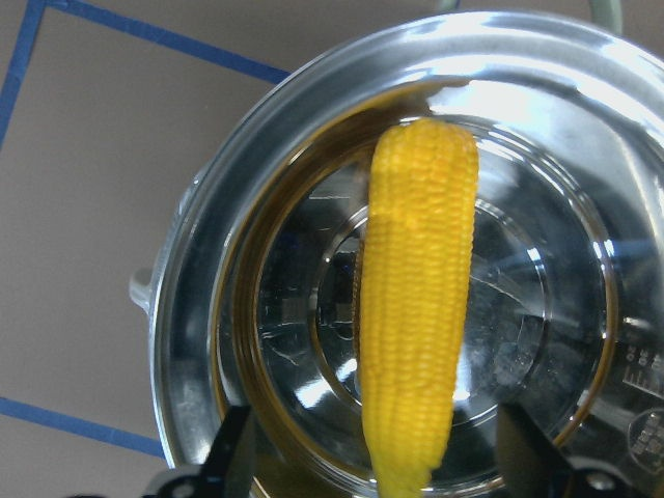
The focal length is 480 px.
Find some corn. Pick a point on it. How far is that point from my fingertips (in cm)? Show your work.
Where the fingertips would meet: pixel (371, 423), depth ≈ 16.0 cm
Corn: pixel (422, 186), depth ≈ 18.9 cm
Ahead = object depth - fingertip depth = 18.9 - 16.0 = 2.9 cm
Right of the fingertips ≈ 2.2 cm
Down from the fingertips ≈ -8.3 cm
Distance = √(ahead² + right² + down²) = √(2.9² + 2.2² + (-8.3)²) = 9.1 cm
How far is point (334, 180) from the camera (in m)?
0.23
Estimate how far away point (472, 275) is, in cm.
26.8
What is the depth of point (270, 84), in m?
0.29
